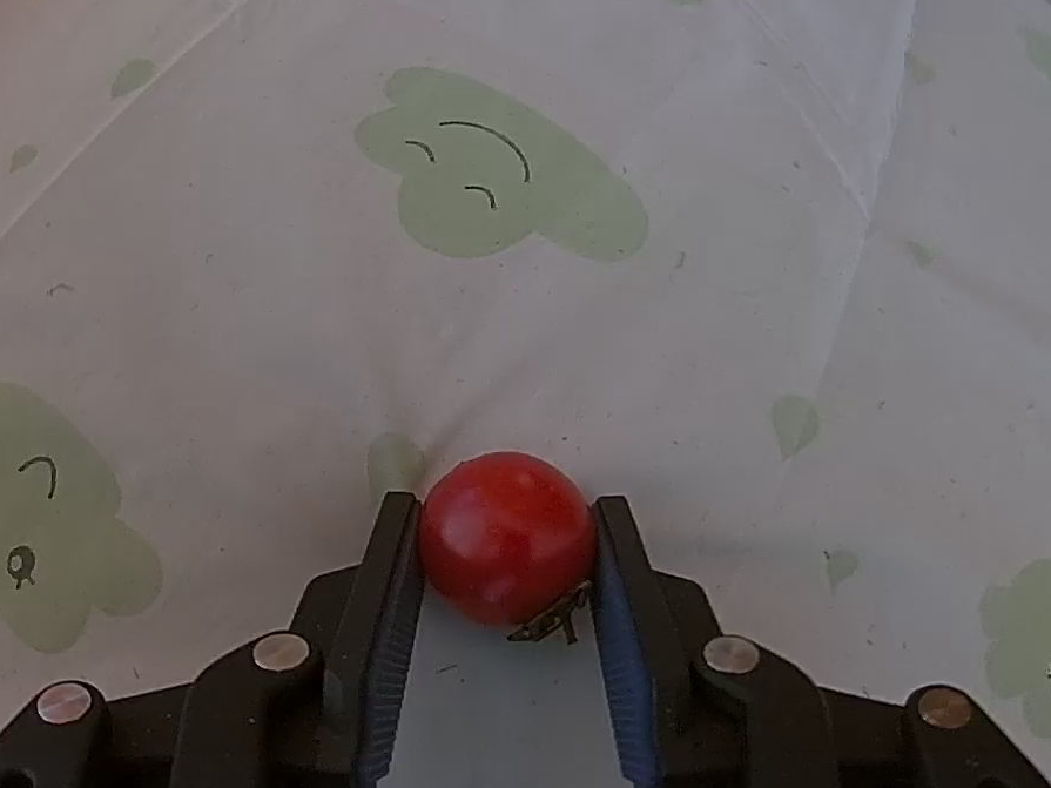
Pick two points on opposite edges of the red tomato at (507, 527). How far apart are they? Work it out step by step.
Actual size ≈ 2.9 cm
Edge pixels: (505, 632), (509, 451)
Apparent size = √((509 − 505)² + (632 − 451)²) = 181 px
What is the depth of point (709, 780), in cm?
6.5
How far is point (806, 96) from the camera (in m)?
0.176
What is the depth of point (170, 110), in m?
0.154
